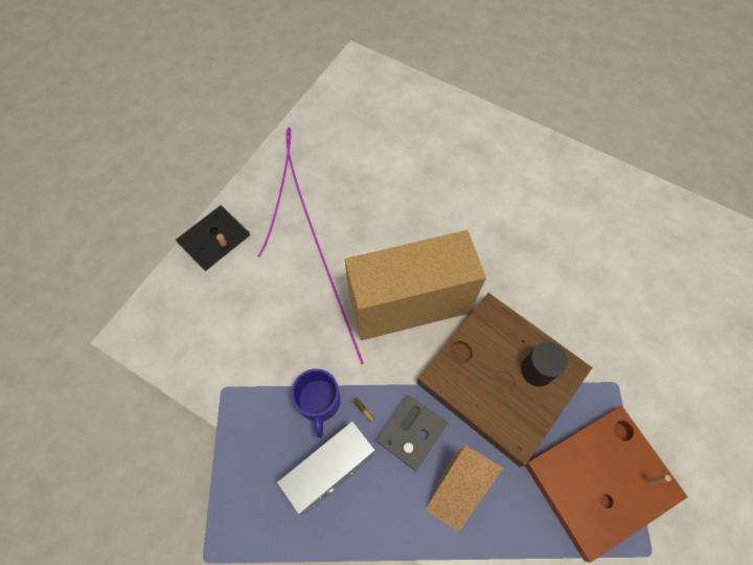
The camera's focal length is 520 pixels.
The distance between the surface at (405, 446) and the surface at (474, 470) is 122 mm.
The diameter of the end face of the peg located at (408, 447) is 15 mm.
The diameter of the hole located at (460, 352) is 38 mm.
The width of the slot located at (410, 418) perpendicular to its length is 15 mm.
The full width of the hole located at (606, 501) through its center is 20 mm.
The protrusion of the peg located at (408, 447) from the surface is 9 mm.
